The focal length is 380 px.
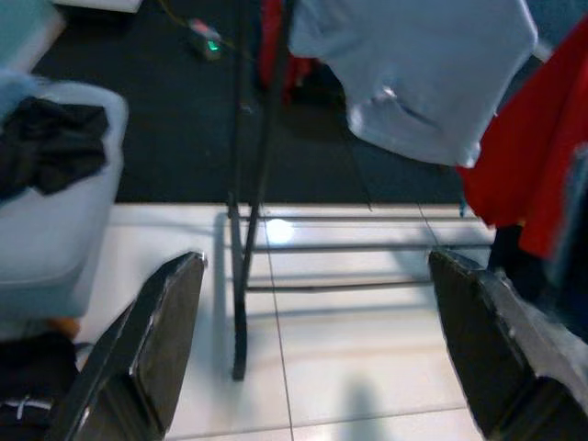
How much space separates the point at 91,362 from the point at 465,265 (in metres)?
0.085

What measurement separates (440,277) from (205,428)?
84.4 cm

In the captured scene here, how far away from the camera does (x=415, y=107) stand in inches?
18.31

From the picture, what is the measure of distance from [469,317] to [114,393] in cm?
7.4

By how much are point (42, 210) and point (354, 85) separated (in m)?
0.565

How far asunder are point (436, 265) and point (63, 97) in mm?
1016

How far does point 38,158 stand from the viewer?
2.154 ft

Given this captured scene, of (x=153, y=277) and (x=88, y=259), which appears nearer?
(x=153, y=277)

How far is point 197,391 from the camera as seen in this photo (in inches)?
33.12

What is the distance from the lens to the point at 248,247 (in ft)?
2.390

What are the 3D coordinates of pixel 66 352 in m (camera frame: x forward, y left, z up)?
(0.803, 0.497, -0.289)

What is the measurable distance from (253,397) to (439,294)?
2.790 ft

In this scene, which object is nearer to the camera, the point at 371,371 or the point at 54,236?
the point at 54,236

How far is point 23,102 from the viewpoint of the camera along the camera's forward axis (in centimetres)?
68.7

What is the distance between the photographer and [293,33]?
500mm

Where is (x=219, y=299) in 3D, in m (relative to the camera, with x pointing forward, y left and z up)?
(1.014, 0.210, -0.218)

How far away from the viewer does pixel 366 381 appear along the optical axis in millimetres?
917

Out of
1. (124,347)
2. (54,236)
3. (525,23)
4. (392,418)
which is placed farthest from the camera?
(392,418)

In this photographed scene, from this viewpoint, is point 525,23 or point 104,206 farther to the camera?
point 104,206

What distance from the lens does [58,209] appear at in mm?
664

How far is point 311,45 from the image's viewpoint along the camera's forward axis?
19.66 inches

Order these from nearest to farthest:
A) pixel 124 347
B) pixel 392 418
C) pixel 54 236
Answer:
pixel 124 347 < pixel 54 236 < pixel 392 418

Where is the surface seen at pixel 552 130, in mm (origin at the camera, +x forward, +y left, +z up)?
(748, -515, 176)
